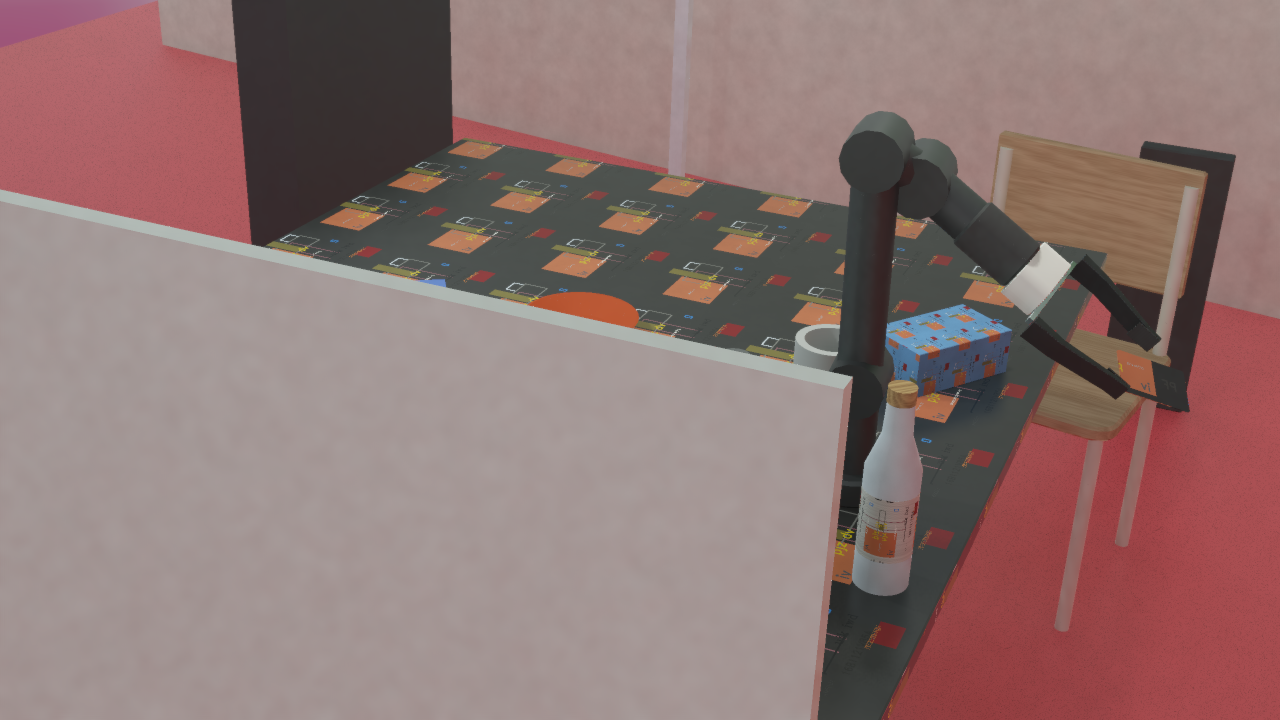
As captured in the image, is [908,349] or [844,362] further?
[908,349]

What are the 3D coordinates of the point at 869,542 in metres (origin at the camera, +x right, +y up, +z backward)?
(0.238, -0.189, -1.617)

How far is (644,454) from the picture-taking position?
1.088 metres

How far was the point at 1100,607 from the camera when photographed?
3.179m

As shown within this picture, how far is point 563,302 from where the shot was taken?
224.7cm

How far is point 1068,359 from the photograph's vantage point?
1623mm

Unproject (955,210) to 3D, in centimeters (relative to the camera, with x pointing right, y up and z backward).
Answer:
(33.4, 15.9, -165.6)

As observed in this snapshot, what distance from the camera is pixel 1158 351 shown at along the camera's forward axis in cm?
318.3

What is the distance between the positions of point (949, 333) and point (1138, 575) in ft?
4.762

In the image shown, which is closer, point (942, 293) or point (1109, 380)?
point (1109, 380)

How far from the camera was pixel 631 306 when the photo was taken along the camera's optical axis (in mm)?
2222

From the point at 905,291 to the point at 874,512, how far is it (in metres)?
0.822

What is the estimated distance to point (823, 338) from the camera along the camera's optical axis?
6.981 ft

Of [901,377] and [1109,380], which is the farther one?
[901,377]

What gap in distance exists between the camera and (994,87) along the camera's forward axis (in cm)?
474.4

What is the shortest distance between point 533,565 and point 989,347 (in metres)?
1.080

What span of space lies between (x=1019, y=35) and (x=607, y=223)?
2.492 metres
